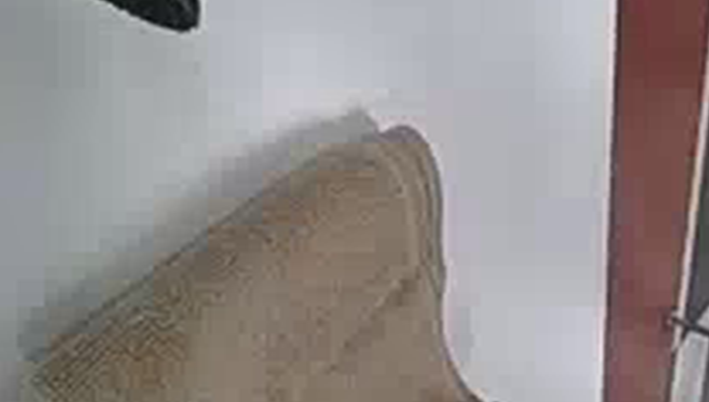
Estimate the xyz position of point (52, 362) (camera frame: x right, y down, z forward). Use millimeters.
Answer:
(-94, 52, 256)

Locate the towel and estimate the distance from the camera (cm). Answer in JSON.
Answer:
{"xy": [301, 342], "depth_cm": 31.2}

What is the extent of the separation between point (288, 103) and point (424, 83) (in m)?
0.085

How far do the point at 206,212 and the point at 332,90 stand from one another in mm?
75

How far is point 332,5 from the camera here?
0.313m

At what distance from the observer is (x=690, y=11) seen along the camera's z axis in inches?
99.12

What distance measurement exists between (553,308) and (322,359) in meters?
0.270

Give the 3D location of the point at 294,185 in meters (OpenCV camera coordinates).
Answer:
(-0.022, -0.006, 0.307)

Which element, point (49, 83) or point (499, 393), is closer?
point (49, 83)

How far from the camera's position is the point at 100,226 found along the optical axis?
270mm

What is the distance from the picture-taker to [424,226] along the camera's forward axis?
1.150 feet

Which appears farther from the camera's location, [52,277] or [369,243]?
[369,243]

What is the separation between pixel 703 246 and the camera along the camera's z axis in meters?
3.318

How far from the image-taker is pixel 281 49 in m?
0.301

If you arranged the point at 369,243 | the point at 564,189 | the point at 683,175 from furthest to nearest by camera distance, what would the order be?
the point at 683,175, the point at 564,189, the point at 369,243

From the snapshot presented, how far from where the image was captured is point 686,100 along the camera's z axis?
2711mm

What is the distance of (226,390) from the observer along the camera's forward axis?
289mm

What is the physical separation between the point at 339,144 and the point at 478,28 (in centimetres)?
11.0
